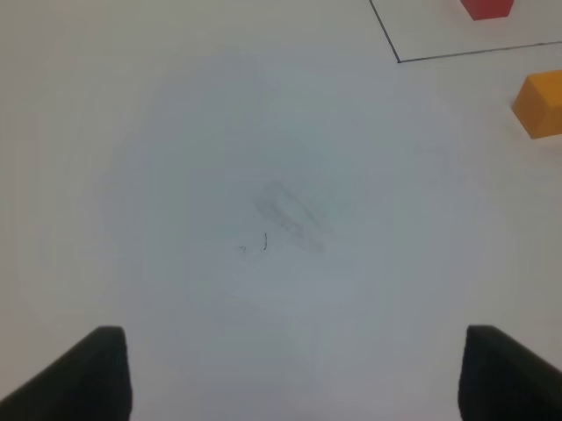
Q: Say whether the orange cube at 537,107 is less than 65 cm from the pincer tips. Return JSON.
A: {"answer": true}
